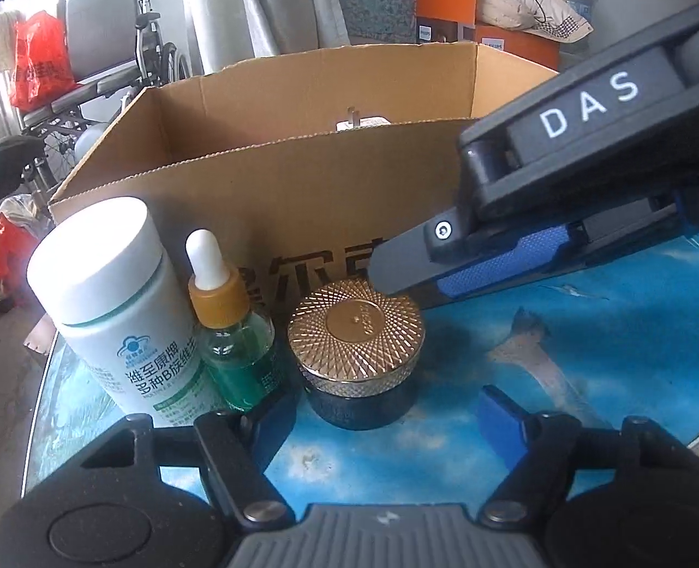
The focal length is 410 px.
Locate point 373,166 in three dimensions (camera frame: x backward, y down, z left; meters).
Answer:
(-0.166, -0.049, -0.010)

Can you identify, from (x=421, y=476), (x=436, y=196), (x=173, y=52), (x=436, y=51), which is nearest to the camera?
(x=421, y=476)

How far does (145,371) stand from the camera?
0.138 metres

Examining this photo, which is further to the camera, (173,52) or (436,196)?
(173,52)

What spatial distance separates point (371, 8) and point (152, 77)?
1177 millimetres

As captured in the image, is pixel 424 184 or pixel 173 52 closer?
pixel 424 184

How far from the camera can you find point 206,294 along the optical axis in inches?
5.34

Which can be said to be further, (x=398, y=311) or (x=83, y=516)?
(x=398, y=311)

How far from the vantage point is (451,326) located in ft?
0.741

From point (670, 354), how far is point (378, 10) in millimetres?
2104

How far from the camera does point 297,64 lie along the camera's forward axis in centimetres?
32.6

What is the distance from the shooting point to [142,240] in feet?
0.404

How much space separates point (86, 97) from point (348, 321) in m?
1.338

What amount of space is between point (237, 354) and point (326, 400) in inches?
1.69

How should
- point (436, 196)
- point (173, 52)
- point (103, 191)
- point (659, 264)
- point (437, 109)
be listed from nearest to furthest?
1. point (103, 191)
2. point (436, 196)
3. point (659, 264)
4. point (437, 109)
5. point (173, 52)

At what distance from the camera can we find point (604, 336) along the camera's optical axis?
210mm

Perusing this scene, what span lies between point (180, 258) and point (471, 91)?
337mm

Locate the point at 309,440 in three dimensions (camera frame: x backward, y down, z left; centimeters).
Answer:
(-17.8, 7.1, 2.0)

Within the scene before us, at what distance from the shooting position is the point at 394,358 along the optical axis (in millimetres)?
157

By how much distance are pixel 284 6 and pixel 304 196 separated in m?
1.268

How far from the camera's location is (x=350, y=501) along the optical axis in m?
0.154

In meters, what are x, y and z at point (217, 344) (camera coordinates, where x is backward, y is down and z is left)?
(-0.150, 0.023, 0.051)

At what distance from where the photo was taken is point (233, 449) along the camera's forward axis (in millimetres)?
80
